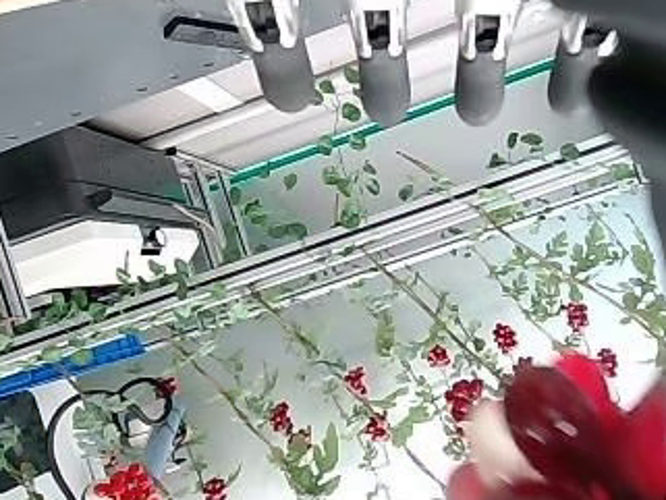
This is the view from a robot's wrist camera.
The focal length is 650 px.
### What depth does the camera see point (287, 272) at?
A: 1.11m B: 2.33m
A

### Estimate how far point (395, 19) lies from point (279, 63) in the physical scene.
A: 0.03m B: 0.01m C: 0.02m
A

### For the log: distance between point (279, 42) and point (133, 94)?
A: 1.35m B: 2.47m C: 0.74m
C

### Tell me how far into the scene point (536, 455) sits, measured from the camera.
A: 0.16m B: 0.08m C: 0.32m D: 0.63m
A

### Work out how far point (279, 63) is from the camera's viewpoint.
A: 0.17m B: 0.12m
A

### Point (536, 455) and point (509, 486): distance (metres)? No need to be exact.
0.01m

